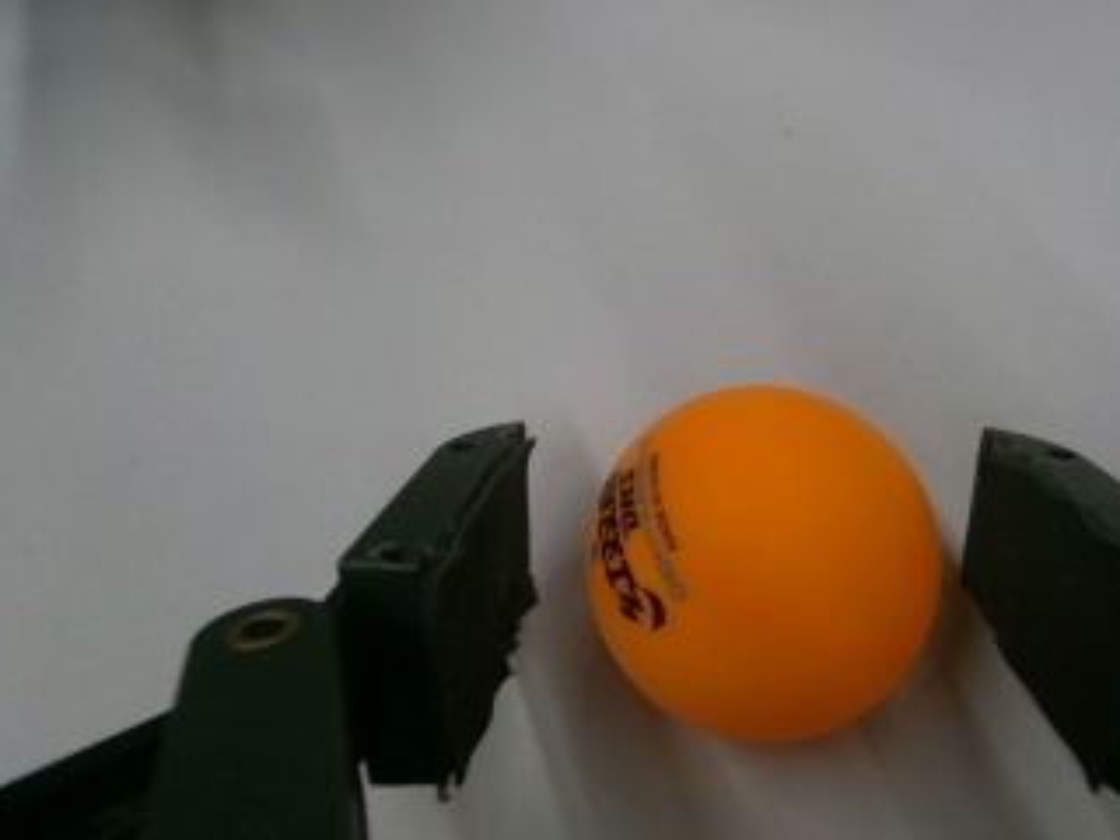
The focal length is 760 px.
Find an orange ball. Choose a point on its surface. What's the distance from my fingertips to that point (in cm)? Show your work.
Where the fingertips would meet: at (734, 464), depth ~ 11.2 cm
Orange ball: at (764, 561), depth ~ 7.2 cm
Ahead = object depth - fingertip depth = 7.2 - 11.2 = -4.0 cm
Right of the fingertips ~ 0.0 cm
Down from the fingertips ~ 0.7 cm
Straight-line distance = sqrt(ahead**2 + right**2 + down**2) = sqrt((-4.0)**2 + 0.0**2 + 0.7**2) = 4.1 cm
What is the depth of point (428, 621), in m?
0.062
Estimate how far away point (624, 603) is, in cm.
7.7
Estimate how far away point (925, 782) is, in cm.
9.6
